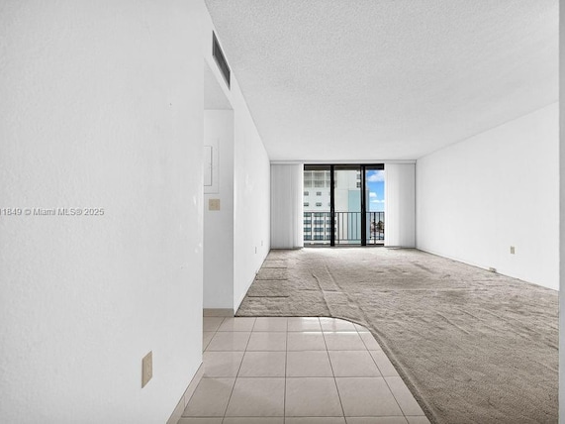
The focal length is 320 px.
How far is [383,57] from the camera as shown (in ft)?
9.74

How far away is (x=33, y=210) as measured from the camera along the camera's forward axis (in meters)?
0.77

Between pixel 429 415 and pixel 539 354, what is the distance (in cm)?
131

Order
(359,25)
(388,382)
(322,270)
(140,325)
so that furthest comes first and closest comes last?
(322,270) > (359,25) > (388,382) > (140,325)

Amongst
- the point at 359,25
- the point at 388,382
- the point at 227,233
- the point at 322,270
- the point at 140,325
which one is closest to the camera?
the point at 140,325

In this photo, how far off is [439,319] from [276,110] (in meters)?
3.34

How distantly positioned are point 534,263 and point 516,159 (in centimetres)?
161

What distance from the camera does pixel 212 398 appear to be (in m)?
1.83

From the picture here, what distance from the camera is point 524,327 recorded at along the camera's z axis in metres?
2.81

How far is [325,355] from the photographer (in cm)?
234

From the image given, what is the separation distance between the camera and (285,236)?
9032mm

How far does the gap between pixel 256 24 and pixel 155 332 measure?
228 cm

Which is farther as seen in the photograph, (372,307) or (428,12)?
(372,307)

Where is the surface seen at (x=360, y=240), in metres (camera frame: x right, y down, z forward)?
(2.42, 0.87, 9.69)

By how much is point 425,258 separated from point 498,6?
5.70m

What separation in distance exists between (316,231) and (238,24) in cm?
834

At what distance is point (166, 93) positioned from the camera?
1.51 metres

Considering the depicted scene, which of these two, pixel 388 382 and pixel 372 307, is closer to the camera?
pixel 388 382

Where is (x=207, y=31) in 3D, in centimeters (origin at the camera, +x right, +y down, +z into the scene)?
(-53, -129, 227)

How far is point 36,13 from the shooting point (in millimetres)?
775

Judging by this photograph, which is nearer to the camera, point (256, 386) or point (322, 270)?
point (256, 386)

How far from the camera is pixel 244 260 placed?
4136 mm

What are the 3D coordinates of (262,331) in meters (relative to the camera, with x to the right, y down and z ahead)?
(-0.18, 1.07, 2.84)
